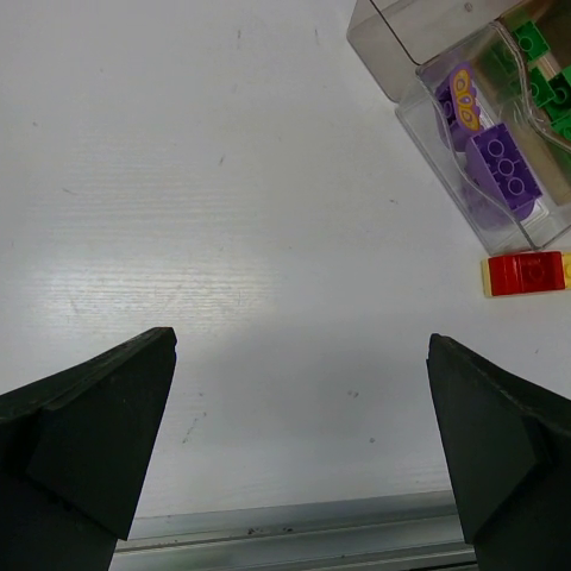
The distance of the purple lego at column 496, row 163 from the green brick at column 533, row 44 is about 0.130 m.
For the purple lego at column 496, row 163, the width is 0.040 m.
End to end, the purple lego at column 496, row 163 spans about 0.076 m.
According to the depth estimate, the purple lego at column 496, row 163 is 0.350 m from the camera.
